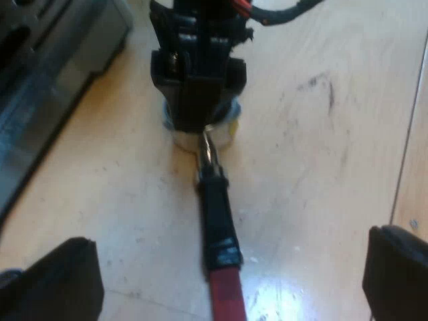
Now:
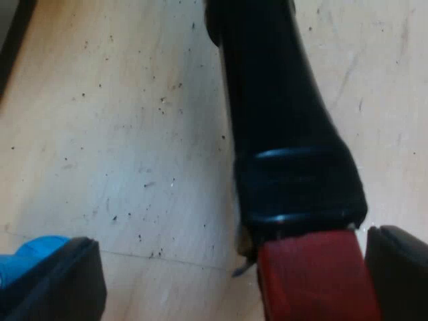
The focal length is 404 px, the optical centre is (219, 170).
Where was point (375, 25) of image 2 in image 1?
[323, 149]
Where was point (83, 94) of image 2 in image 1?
[104, 169]
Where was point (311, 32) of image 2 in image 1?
[277, 147]
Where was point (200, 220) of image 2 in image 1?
[174, 273]
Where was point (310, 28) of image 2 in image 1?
[277, 144]
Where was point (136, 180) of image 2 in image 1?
[131, 235]
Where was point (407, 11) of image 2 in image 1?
[347, 142]
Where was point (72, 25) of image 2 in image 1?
[106, 117]
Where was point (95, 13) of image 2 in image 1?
[124, 111]
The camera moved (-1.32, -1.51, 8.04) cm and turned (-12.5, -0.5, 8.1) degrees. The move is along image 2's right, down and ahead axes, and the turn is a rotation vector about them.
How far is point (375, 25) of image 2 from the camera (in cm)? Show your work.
In image 1: (323, 149)
Lens distortion: small
Corrected for the turn = (323, 149) rotated by (12.5, 0.5, -8.1) degrees = (320, 43)
Shift in x = 320 - 375 = -55 px
Pixels from centre = 320 - 219 = 101 px
Depth = (focal length × move right - pixels from centre × move ahead) / shift = (404 × (-1.32) - 101 × 8.04) / (-55) = (-533.28 - 812.04) / (-55) = -1345.32 / (-55) = 24.5 cm
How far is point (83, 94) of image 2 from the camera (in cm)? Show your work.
In image 1: (104, 169)
Lens distortion: small
Corrected for the turn = (104, 169) rotated by (12.5, 0.5, -8.1) degrees = (100, 96)
Shift in x = 100 - 83 = 17 px
Pixels from centre = 100 - 219 = -119 px
Depth = (focal length × move right - pixels from centre × move ahead) / shift = (404 × (-1.32) - (-119) × 8.04) / 17 = (-533.28 - (-956.76)) / 17 = 423.48 / 17 = 24.9 cm
